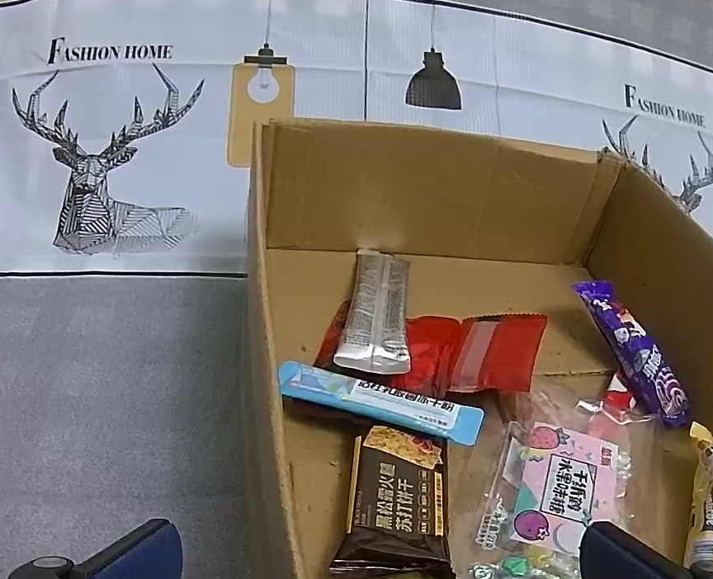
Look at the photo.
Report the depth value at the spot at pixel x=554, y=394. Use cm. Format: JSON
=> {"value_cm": 35.3}
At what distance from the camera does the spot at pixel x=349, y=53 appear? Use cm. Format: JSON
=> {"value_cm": 58.7}
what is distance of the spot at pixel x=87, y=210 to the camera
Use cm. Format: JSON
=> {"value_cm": 50.0}
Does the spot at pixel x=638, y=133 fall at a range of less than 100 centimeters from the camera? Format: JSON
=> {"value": true}
